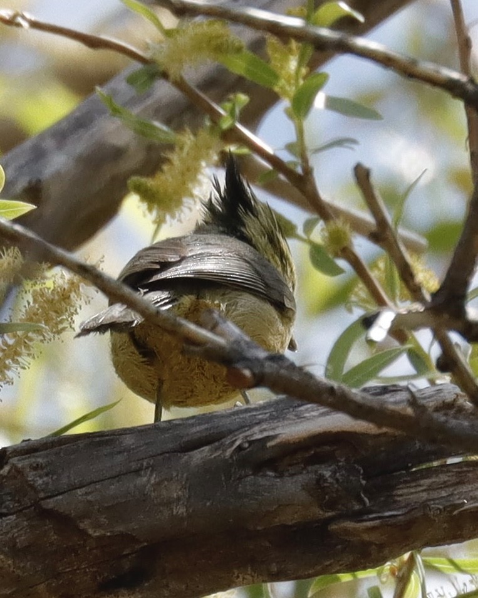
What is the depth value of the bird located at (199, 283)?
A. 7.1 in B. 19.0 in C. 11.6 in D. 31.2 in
B
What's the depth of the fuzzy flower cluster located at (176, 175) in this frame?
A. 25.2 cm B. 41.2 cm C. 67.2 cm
B
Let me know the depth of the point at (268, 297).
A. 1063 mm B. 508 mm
B
